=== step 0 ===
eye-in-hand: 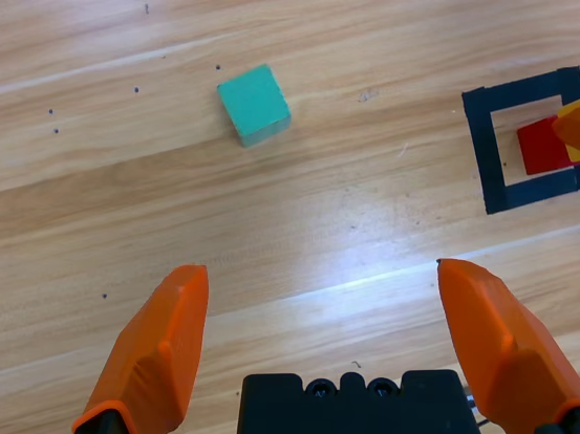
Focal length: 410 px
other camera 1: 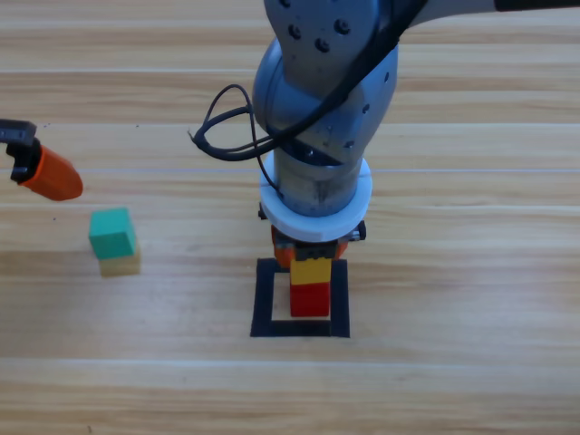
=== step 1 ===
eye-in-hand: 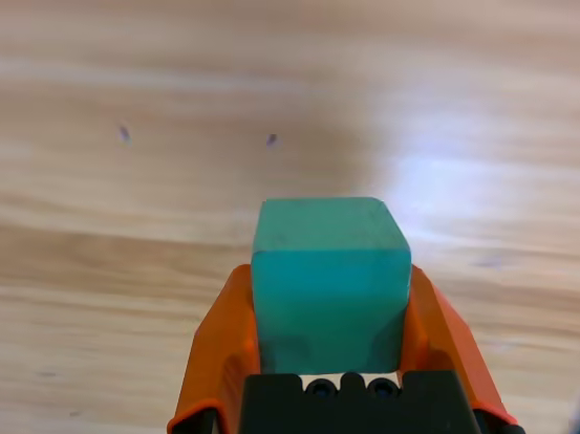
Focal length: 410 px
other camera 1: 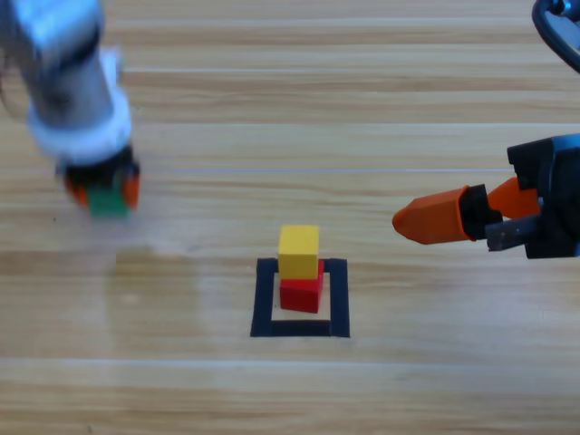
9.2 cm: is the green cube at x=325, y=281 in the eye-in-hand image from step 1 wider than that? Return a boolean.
False

